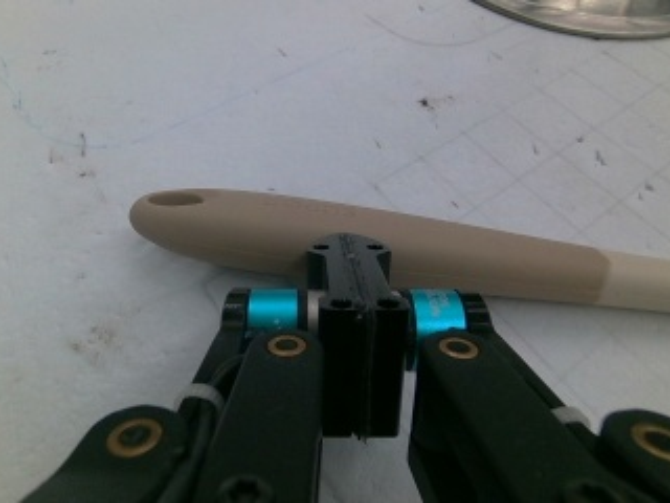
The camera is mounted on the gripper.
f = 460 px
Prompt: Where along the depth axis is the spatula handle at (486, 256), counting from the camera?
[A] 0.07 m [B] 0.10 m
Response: B

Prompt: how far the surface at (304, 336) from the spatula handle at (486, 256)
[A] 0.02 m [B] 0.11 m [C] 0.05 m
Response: C

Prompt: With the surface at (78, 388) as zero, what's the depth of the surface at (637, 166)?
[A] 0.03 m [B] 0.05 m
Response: B

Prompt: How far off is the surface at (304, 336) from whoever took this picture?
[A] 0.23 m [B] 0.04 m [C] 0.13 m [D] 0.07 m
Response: D

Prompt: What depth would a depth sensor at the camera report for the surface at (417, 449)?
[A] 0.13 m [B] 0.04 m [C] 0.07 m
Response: C

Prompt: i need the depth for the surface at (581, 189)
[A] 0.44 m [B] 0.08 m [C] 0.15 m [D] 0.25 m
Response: C

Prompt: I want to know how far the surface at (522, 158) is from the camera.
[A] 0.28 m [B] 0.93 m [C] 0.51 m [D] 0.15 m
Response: D

